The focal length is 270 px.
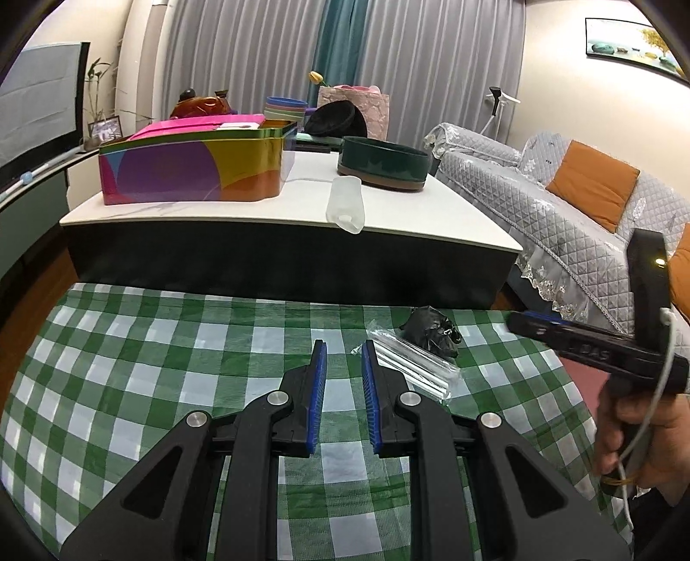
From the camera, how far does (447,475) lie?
0.156 ft

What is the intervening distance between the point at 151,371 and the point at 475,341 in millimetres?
344

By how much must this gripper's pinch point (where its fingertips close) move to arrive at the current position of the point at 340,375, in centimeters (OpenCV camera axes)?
(-0.4, 4.9, 9.6)

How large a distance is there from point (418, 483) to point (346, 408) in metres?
0.159

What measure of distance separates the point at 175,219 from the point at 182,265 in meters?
0.052

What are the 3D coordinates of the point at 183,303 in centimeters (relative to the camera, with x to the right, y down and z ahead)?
(-17.8, 2.4, 25.3)

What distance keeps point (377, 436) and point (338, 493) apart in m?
0.126

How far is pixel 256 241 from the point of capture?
0.237 metres

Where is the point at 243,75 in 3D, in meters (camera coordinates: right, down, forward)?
(-0.757, -1.525, 1.417)

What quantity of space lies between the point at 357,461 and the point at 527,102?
2.603 m

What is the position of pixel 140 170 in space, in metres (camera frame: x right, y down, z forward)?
(-0.223, -0.121, 0.206)

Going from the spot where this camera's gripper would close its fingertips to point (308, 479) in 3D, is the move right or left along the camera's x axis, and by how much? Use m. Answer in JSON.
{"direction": "left", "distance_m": 0.025}

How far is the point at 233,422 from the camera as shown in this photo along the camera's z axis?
0.230 feet

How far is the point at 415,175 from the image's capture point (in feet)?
1.161

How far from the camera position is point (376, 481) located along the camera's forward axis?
0.151 meters

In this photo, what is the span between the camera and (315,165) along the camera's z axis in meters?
0.420

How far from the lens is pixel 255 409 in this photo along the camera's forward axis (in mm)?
71

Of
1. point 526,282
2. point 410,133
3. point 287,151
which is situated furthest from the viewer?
point 410,133

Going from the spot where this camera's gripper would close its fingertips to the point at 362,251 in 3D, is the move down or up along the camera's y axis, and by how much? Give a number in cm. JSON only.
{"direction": "up", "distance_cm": 6.3}

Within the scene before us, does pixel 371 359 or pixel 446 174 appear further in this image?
pixel 446 174

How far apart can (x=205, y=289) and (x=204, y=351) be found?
0.249 ft

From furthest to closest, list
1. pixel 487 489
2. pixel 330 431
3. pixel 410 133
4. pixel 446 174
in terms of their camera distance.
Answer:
pixel 410 133
pixel 446 174
pixel 330 431
pixel 487 489

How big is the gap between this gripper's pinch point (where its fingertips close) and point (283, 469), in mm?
109

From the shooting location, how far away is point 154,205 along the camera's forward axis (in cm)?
22.4

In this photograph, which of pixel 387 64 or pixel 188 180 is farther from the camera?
pixel 387 64

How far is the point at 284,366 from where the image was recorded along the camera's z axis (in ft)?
0.738

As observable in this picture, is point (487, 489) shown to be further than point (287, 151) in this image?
No
